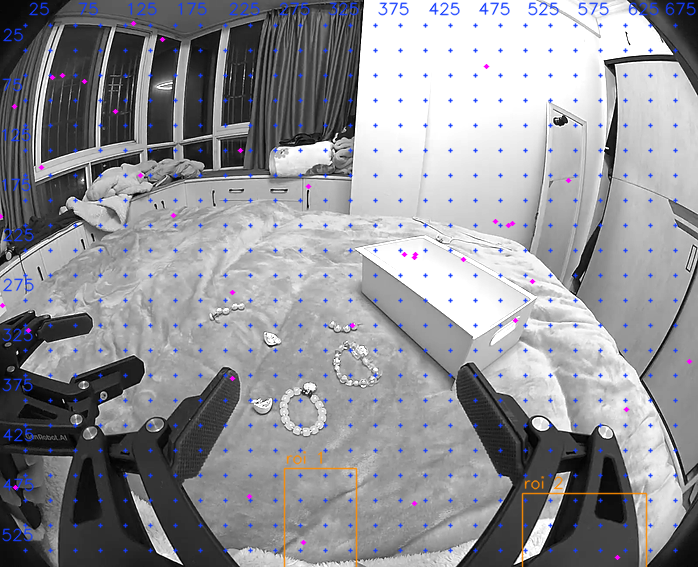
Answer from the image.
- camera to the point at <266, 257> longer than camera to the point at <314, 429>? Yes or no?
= Yes
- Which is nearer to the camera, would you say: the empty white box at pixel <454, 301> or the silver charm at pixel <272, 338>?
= silver charm
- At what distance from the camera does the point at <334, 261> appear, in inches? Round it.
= 26
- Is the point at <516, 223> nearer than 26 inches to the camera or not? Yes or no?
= No
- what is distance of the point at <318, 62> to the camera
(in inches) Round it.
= 66
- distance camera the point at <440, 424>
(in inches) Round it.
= 11
